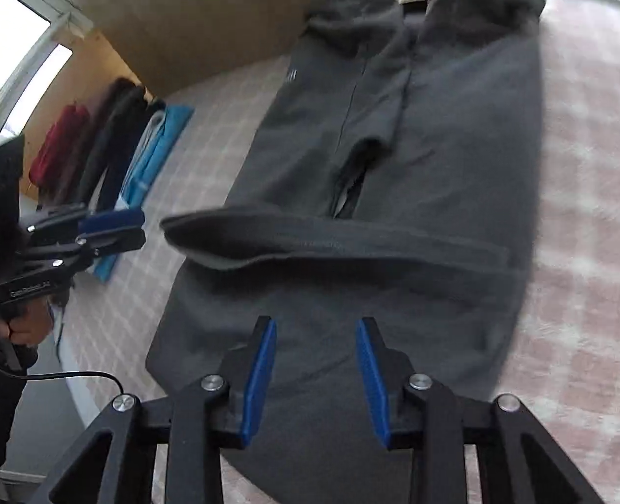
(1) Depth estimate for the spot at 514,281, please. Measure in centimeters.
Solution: The range from the camera to the spot at 514,281 is 13.2cm.
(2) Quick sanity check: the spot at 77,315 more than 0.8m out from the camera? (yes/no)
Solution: no
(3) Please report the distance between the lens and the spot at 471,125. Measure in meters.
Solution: From the viewpoint of this photo, the spot at 471,125 is 0.174m away.
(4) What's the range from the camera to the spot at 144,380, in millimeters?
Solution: The depth of the spot at 144,380 is 260mm.
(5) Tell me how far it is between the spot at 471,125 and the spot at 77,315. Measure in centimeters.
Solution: The distance separating the spot at 471,125 and the spot at 77,315 is roughly 61.6cm.
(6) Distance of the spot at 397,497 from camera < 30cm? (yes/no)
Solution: yes
